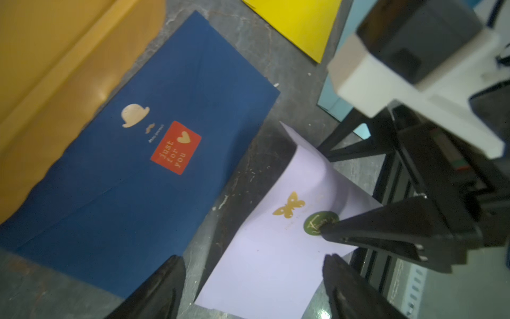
Input: How long is a straight line from the fingertips to the navy envelope at (110, 214)?
[A] 224mm [B] 114mm [C] 58mm
Output: B
